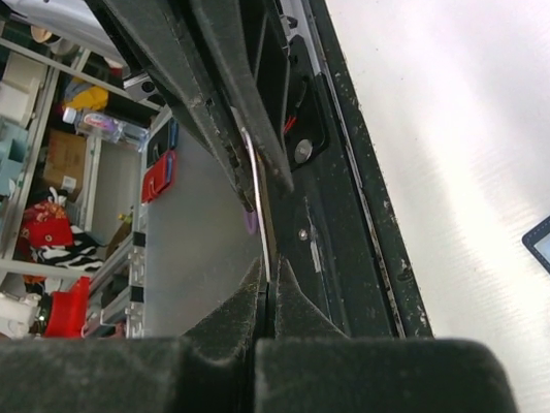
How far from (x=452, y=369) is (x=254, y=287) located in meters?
0.08

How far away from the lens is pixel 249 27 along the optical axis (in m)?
0.16

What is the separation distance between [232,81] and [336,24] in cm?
42.7

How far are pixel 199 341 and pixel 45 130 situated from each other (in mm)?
2600

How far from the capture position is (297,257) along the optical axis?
0.45m

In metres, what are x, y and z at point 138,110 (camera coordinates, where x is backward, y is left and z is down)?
(-2.692, 0.892, -0.626)

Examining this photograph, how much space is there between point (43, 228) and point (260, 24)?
2.11 meters

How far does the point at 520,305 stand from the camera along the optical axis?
26.0 centimetres

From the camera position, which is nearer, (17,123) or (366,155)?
(366,155)

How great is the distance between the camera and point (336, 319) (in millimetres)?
382

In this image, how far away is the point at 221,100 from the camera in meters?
0.14

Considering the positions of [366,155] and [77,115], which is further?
[77,115]

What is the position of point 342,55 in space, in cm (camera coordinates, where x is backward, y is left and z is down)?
(-47.9, -8.0, -17.9)

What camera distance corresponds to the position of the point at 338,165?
17.18 inches

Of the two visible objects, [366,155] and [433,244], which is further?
[366,155]

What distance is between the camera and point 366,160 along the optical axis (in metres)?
0.41

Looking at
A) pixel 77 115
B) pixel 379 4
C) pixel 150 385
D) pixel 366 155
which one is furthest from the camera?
pixel 77 115

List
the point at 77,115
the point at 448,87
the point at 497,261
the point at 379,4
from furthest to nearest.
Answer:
the point at 77,115 > the point at 379,4 > the point at 448,87 > the point at 497,261

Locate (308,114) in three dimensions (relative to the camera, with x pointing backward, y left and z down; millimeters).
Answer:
(-490, -40, -111)

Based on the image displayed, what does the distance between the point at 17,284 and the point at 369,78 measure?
89.14 inches

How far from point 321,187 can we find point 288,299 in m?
0.35

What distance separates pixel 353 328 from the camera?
364 mm

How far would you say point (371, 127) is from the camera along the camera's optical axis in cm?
40.9
